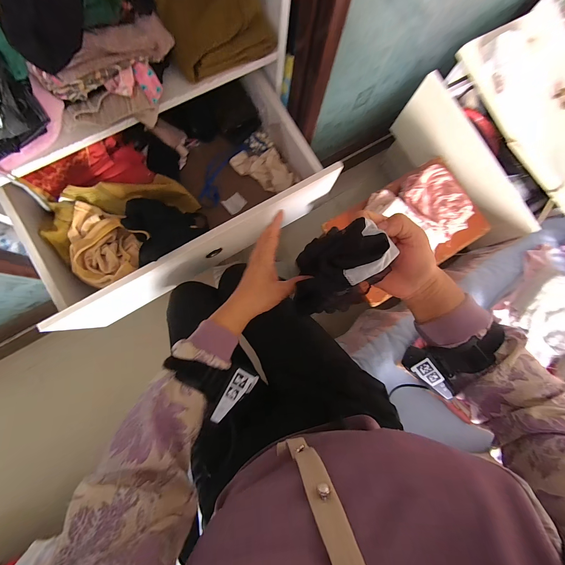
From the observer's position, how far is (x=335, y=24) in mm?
402

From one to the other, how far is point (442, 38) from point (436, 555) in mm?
951

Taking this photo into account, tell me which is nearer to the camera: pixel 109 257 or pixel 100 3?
pixel 100 3

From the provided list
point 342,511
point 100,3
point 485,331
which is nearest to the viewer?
point 342,511

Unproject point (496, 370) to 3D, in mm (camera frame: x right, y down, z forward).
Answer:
(234, 96, 285)

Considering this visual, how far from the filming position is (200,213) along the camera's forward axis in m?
0.645

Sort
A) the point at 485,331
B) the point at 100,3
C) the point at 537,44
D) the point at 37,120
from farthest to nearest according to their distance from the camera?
the point at 537,44 → the point at 37,120 → the point at 100,3 → the point at 485,331

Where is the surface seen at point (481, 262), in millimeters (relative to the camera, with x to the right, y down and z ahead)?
(468, -47, 613)

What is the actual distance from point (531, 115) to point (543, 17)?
0.683 feet

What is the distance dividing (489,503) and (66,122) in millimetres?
701

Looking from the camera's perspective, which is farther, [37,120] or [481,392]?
[37,120]

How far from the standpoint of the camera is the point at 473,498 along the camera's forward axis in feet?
0.564

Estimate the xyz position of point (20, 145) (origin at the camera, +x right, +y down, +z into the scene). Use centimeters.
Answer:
(-41.7, -21.9, 41.5)

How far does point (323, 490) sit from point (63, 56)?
604 mm

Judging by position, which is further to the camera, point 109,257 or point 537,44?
point 537,44

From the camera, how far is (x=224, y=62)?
48.5 centimetres

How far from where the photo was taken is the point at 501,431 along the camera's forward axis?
0.927ft

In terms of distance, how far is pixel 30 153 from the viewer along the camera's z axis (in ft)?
1.424

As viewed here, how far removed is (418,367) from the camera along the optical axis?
1.039 ft

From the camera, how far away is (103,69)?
40.8cm

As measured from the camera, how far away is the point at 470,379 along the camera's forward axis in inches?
12.04

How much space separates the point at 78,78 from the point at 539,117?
3.069 feet

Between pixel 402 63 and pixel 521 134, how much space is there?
32.1 centimetres
